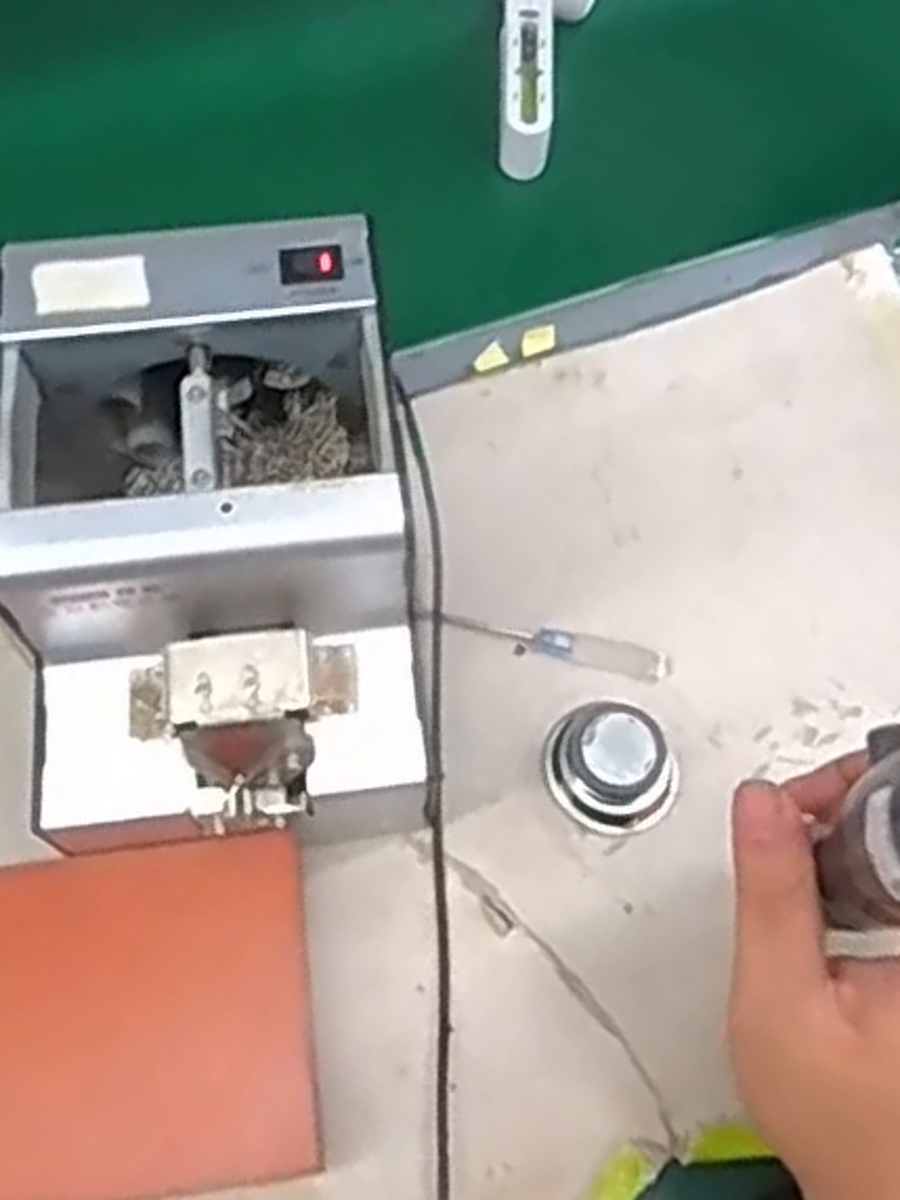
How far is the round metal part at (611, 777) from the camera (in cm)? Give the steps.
Endpoints: (543, 768), (679, 768)
True size ≈ 5.0 cm
Size in the image = 679 - 543 = 136 px
Focal length ≈ 1260 px
Distance from the camera = focal length × true size / size in the image = 1260 × 5.0 / 136 = 46.3 cm
